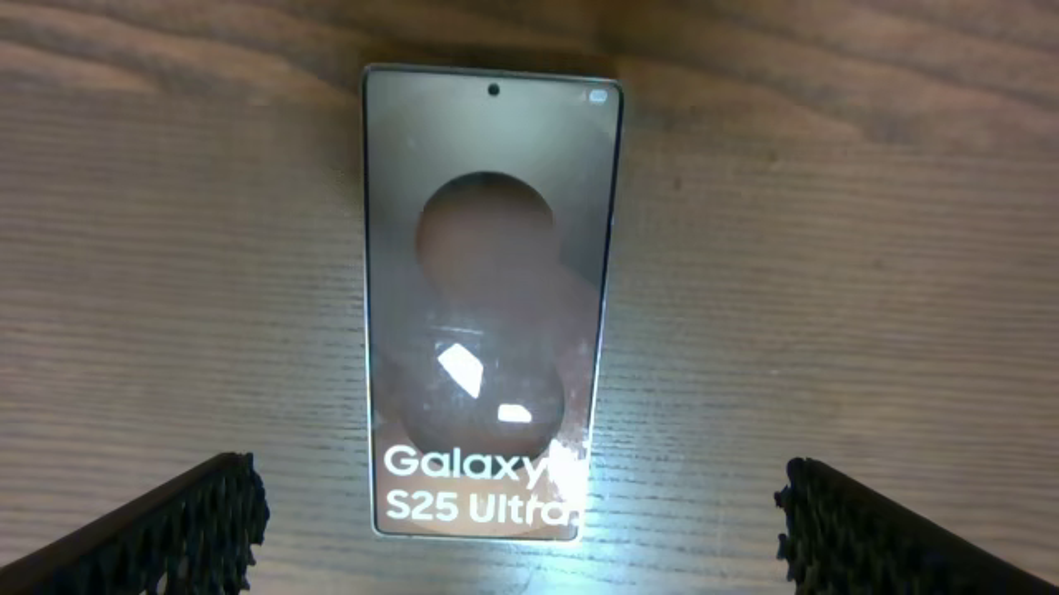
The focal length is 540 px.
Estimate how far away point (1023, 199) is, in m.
0.18
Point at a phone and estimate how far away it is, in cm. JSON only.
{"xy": [490, 142], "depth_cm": 15.9}
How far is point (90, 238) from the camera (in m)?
0.17
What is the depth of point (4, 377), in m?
0.18
